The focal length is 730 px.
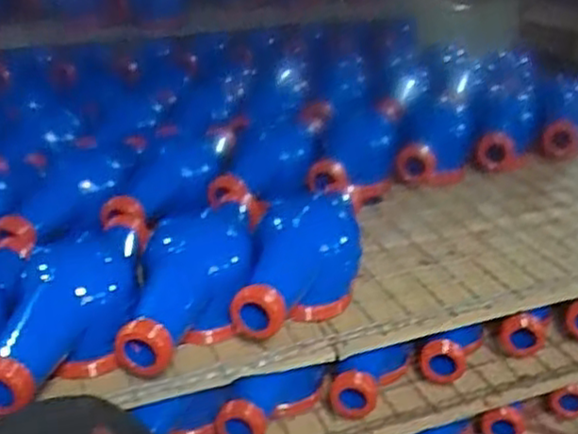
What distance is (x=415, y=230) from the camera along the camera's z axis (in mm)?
761

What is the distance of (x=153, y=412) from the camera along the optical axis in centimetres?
56.6

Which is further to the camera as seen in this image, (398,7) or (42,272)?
(398,7)

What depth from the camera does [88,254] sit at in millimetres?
538

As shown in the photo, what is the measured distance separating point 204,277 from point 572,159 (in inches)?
22.08

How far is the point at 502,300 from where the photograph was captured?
647 mm

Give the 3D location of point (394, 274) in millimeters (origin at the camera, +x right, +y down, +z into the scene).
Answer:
(100, 54, 689)

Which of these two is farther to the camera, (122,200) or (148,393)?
(122,200)

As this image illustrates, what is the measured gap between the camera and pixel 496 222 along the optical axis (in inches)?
30.40

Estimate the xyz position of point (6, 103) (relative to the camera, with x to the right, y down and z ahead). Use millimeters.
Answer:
(-370, -149, 949)

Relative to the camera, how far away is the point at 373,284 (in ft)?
2.22

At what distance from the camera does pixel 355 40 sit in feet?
4.38

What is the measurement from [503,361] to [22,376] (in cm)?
46.8

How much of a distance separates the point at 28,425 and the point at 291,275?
23.9 cm

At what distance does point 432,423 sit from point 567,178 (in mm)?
375

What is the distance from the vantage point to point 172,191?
73.0cm

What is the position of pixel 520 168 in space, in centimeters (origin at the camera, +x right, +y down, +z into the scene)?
(27.7, -5.8, 87.7)

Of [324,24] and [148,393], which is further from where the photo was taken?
[324,24]

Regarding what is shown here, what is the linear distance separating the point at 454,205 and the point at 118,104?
39.1 cm

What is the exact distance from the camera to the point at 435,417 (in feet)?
2.19

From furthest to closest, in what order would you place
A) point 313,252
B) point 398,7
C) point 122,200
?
point 398,7
point 122,200
point 313,252

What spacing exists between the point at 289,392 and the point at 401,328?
0.396 ft

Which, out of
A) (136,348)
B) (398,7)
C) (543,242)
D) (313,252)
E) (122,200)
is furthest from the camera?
(398,7)
